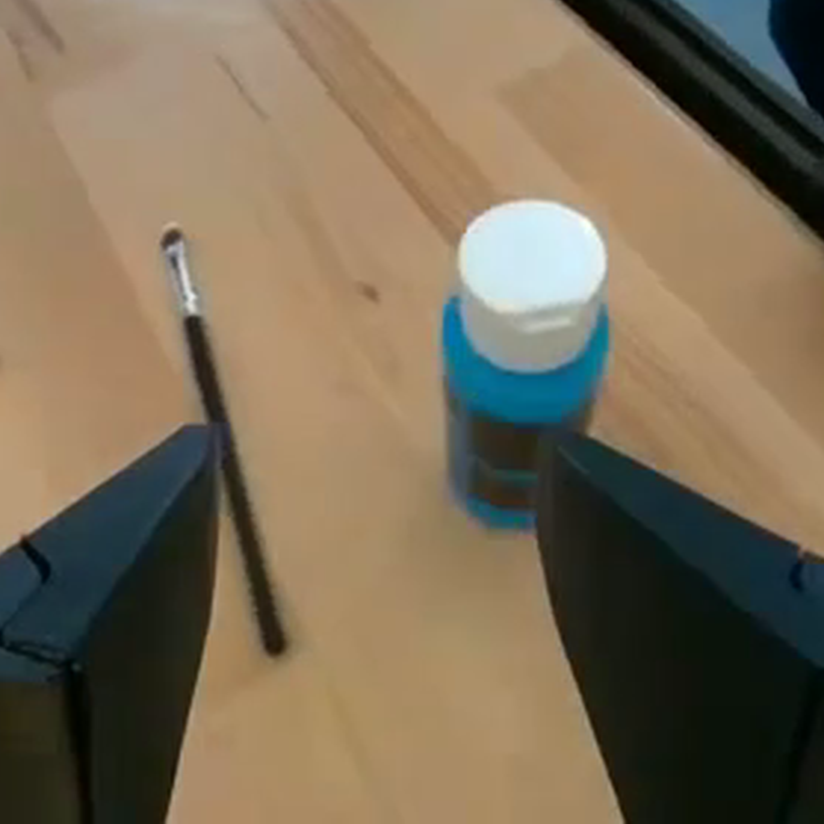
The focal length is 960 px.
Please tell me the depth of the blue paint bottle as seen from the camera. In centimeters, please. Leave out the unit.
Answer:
17.1
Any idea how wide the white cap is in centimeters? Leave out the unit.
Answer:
2.4
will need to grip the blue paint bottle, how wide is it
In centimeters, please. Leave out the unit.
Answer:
3.1
